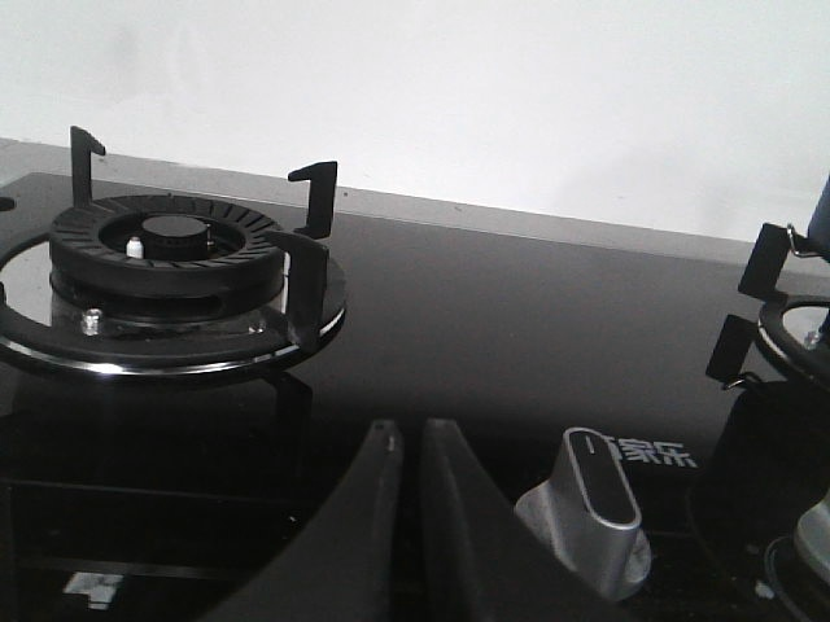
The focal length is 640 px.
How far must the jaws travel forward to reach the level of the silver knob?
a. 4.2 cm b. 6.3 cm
a. 4.2 cm
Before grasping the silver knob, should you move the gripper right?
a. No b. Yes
b. Yes
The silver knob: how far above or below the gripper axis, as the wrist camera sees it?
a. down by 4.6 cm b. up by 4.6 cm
a. down by 4.6 cm
